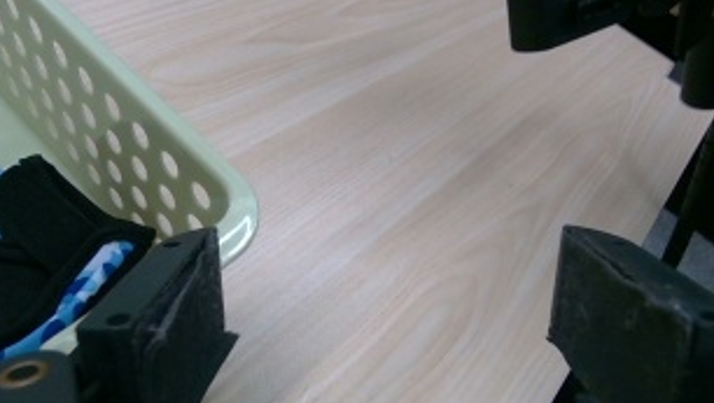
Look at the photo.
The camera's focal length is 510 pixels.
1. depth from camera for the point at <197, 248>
3.1 inches
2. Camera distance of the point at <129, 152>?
6.7 inches
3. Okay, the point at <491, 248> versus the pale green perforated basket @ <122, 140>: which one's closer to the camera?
The pale green perforated basket @ <122, 140>
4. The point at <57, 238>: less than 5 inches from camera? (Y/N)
N
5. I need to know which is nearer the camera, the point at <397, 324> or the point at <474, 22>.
The point at <397, 324>
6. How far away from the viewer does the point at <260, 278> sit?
8.7 inches
